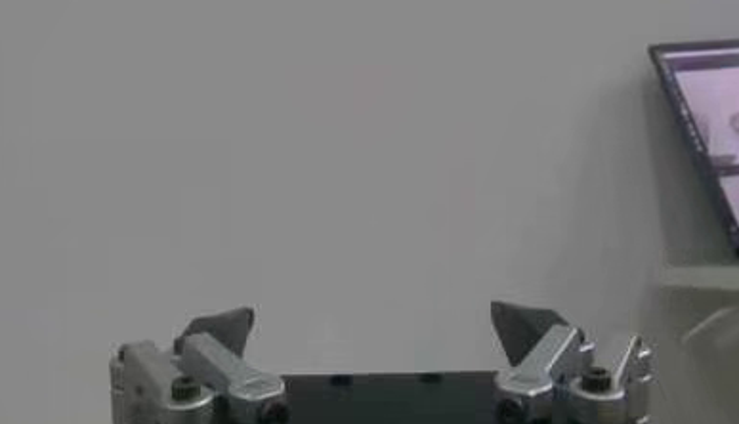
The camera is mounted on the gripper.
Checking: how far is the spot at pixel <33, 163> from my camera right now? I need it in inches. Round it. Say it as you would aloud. Twenty-four inches.
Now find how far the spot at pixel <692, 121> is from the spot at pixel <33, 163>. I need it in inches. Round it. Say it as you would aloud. Twenty-eight inches.
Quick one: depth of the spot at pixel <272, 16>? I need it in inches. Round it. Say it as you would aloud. Twenty-six inches.
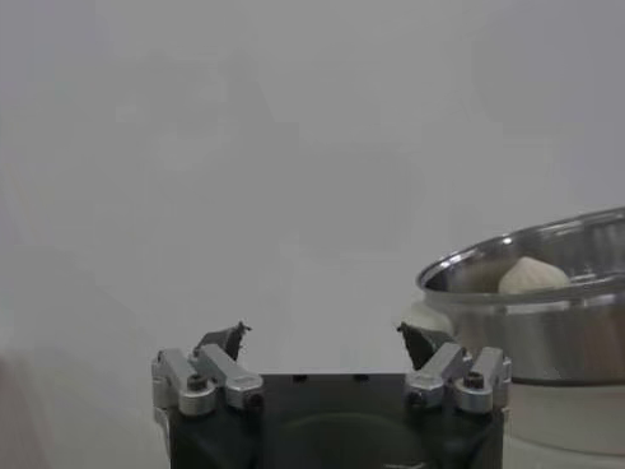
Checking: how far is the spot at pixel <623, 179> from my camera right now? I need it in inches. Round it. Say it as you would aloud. Thirty inches.
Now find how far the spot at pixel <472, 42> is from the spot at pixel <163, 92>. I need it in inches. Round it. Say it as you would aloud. Twenty inches.
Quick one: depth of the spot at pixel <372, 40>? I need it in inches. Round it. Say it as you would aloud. Twenty-seven inches.
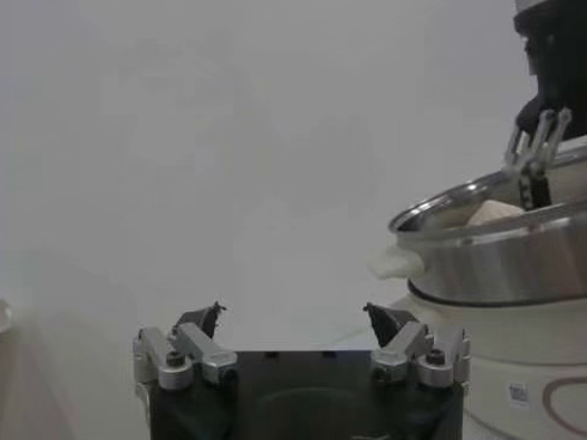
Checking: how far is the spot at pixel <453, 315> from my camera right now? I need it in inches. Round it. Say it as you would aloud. Fifteen inches.
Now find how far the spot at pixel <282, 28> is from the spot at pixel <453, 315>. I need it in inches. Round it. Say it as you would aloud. Twenty-one inches.
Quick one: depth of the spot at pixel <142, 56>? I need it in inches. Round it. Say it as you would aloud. Twenty-five inches.
